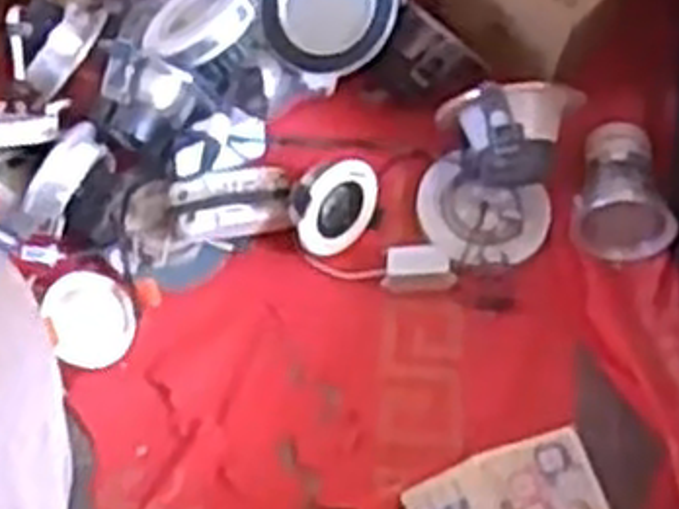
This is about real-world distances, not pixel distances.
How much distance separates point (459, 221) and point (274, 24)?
0.599ft

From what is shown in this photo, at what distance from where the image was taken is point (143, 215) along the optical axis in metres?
0.91

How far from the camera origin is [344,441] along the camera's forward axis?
0.87m

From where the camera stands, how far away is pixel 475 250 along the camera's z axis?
92.5 cm

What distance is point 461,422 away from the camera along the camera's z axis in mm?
874

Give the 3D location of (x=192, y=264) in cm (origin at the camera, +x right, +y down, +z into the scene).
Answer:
(-9.7, 0.6, 90.7)

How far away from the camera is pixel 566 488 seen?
815mm

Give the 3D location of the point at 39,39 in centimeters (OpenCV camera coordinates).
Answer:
(-19.6, -14.0, 89.0)

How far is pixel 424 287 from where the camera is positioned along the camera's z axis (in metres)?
0.92

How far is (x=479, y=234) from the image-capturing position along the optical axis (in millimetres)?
926

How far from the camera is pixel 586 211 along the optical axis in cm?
90.2

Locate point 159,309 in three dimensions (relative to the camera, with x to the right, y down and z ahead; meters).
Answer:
(-0.115, 0.034, 0.882)

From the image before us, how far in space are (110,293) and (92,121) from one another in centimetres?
11.1

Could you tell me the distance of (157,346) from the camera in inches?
34.73

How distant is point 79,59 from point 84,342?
18.6 cm
